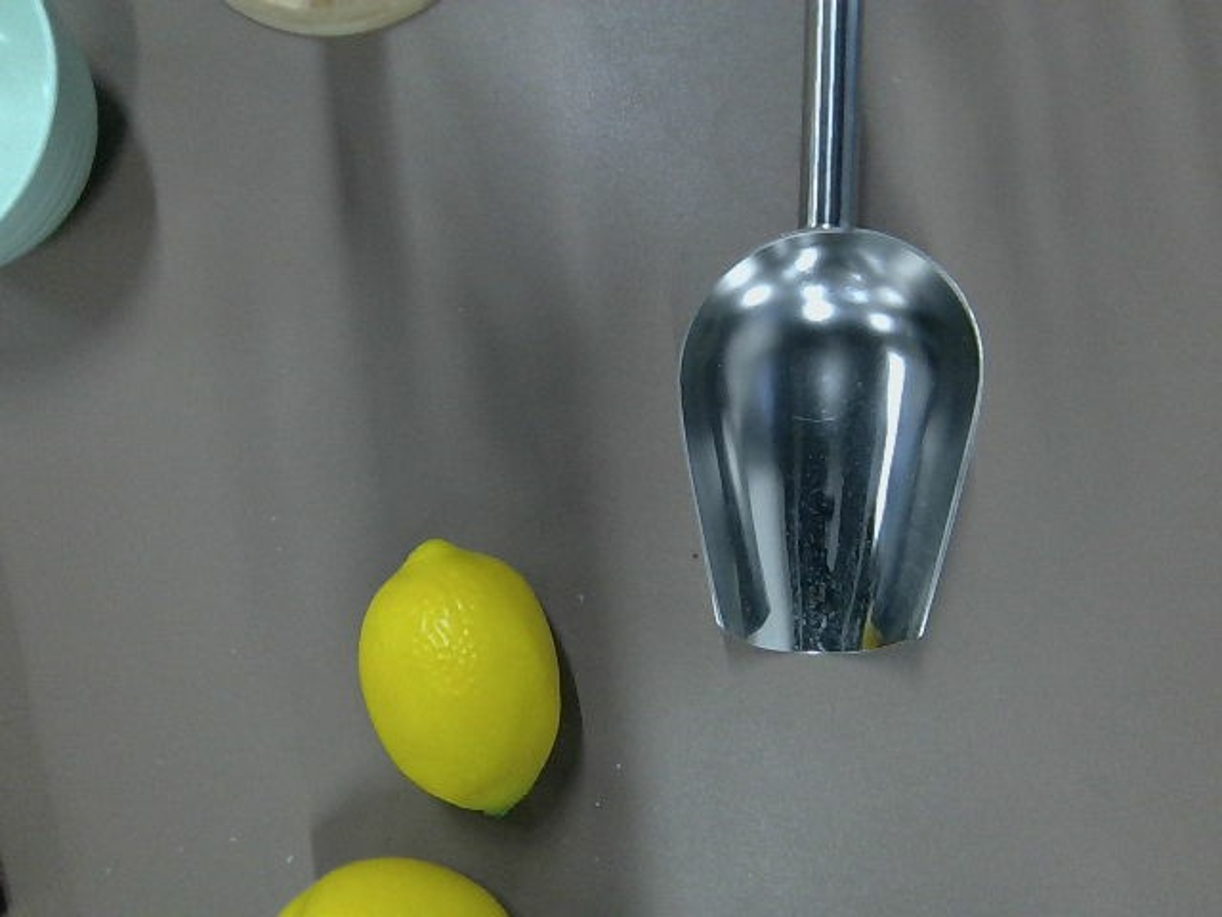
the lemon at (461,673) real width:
3 inches
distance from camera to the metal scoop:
11 inches
